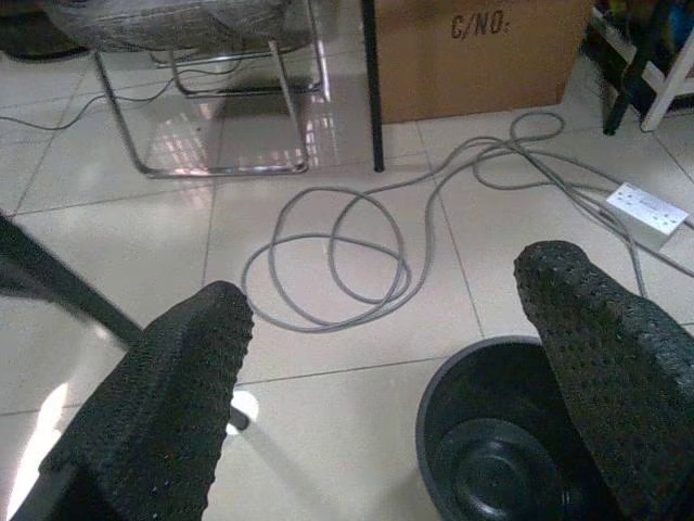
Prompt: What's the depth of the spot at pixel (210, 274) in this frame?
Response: 96.2 centimeters

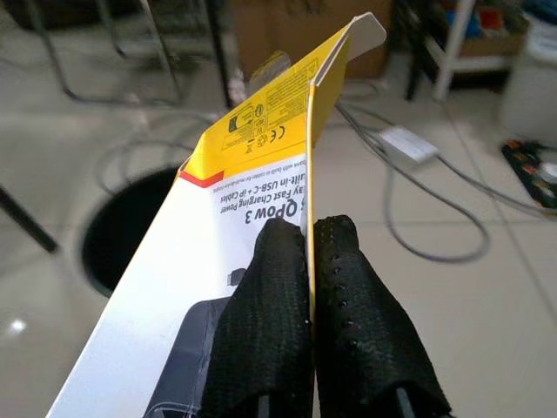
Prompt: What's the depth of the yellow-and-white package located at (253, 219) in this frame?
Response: 13.2 centimeters

